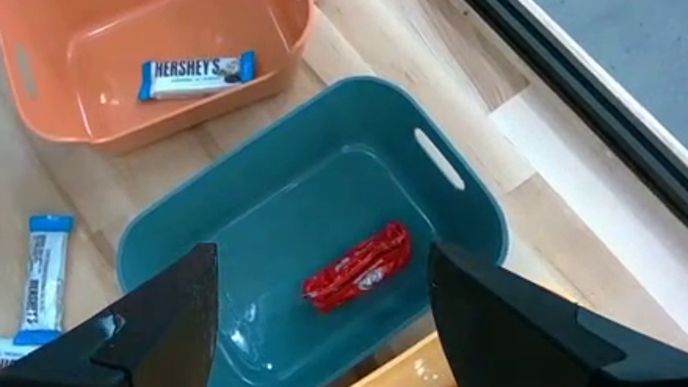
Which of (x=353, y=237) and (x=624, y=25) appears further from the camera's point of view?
(x=624, y=25)

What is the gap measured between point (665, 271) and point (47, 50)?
18.77 inches

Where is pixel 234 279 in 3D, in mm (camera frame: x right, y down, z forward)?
(-79, 61, 356)

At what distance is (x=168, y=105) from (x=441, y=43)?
0.725 feet

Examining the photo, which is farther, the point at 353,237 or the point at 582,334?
the point at 353,237

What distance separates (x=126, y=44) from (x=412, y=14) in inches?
9.28

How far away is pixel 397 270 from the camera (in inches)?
13.86

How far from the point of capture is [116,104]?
38.5 centimetres

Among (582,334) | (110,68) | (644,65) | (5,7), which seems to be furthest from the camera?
(644,65)

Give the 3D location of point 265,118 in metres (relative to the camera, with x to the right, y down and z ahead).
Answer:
(-0.062, -0.059, 0.391)

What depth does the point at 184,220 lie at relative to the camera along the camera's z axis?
0.323 meters

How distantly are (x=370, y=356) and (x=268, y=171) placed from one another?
0.135 meters

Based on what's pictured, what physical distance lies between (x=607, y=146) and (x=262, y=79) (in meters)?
0.256

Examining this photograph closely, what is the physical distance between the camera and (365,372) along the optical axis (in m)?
0.310

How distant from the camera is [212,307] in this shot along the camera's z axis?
0.303 ft

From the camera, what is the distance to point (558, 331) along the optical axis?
0.236ft

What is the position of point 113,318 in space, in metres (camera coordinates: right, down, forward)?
(-0.031, 0.017, 0.067)

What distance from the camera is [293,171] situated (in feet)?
1.202

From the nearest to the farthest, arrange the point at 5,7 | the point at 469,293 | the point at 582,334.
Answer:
the point at 582,334
the point at 469,293
the point at 5,7

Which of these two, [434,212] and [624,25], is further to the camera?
[624,25]

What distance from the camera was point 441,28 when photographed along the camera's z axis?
0.413 m

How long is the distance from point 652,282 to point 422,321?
6.74 inches

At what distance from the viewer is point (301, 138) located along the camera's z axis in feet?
1.104
